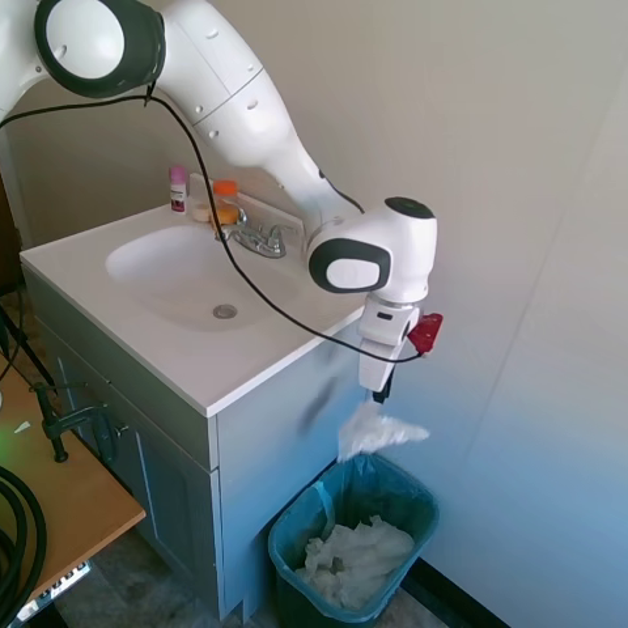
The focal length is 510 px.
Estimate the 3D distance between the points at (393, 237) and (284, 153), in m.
0.181
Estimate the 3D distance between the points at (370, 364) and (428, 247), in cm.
17.7
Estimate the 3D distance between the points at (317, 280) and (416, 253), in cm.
13.6
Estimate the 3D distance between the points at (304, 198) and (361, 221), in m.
0.112
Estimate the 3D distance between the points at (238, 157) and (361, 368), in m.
0.334
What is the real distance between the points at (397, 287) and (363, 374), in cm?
13.3
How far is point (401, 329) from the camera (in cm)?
70.2
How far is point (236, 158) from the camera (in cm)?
60.5
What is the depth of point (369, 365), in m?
0.721
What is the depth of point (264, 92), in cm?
56.4
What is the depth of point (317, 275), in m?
0.688
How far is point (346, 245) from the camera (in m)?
0.662
